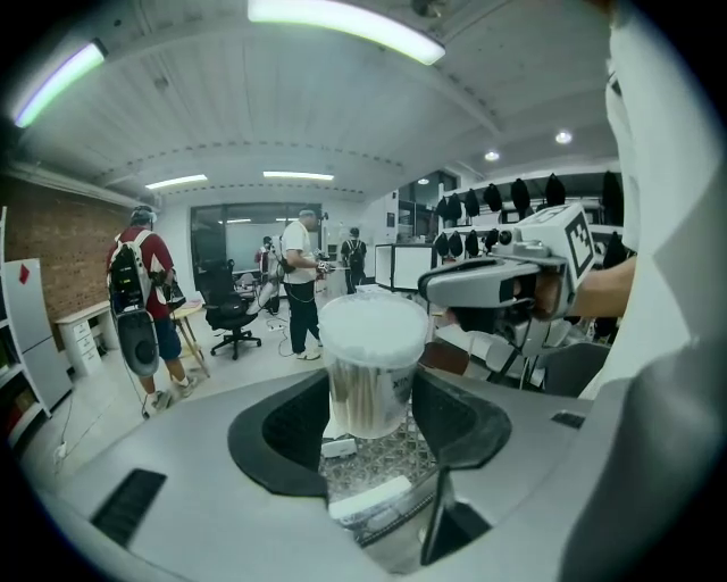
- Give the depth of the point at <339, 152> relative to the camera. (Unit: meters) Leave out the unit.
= 2.453
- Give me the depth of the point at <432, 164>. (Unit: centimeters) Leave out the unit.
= 272.1
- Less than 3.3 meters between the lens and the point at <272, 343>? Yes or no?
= Yes.
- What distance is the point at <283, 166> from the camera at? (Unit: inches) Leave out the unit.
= 107.0
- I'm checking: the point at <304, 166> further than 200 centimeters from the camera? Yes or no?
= Yes.
